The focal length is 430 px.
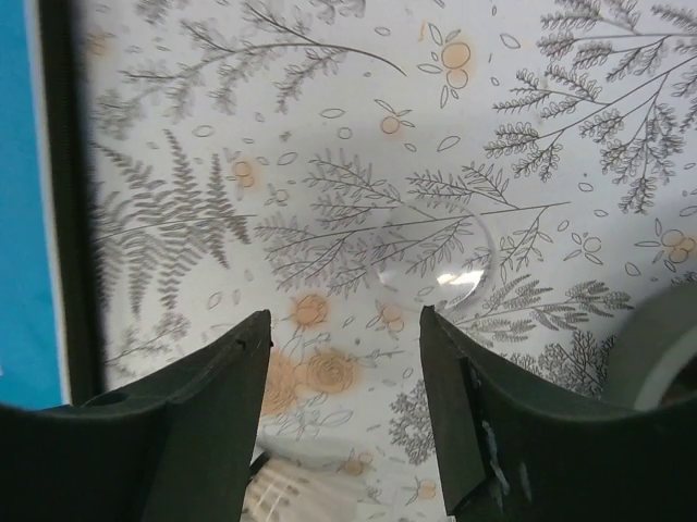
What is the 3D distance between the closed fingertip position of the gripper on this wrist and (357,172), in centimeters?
9.2

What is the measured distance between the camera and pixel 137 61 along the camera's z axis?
0.693ft

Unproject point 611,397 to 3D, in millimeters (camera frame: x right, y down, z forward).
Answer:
(128, 64, 206)

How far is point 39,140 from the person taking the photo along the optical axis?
20.5 centimetres

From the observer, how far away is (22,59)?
19.6 centimetres

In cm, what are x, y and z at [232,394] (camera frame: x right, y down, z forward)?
(-2.7, 3.0, 10.0)

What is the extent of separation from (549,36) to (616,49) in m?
0.03

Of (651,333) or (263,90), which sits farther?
(263,90)

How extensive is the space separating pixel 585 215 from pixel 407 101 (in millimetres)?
103

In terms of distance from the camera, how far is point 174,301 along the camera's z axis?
245 mm

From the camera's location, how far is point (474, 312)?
22.7 centimetres

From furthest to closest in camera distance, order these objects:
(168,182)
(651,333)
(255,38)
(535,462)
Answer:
(168,182) → (255,38) → (651,333) → (535,462)

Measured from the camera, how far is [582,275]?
0.706ft

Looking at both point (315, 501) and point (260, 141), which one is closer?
point (260, 141)

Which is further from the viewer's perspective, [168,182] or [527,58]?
[168,182]

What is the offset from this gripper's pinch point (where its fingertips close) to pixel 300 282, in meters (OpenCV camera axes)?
(-0.025, -0.010, 0.084)

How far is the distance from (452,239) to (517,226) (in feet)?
0.11

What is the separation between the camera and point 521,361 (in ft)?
0.76

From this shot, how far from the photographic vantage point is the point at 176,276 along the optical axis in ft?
0.79

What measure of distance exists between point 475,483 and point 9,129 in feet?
0.83

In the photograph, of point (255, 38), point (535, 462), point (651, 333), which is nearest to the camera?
point (535, 462)

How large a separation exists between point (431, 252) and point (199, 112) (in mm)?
138

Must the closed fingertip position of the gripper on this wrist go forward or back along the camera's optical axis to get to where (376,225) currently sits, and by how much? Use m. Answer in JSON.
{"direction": "forward", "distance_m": 0.071}

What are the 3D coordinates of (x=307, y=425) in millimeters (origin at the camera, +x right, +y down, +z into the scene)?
(-25, 97, 258)

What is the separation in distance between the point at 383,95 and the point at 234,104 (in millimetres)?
74

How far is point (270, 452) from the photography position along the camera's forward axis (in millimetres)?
267

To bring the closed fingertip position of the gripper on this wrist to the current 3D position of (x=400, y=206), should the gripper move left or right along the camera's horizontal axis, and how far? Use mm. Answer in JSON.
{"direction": "right", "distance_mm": 27}
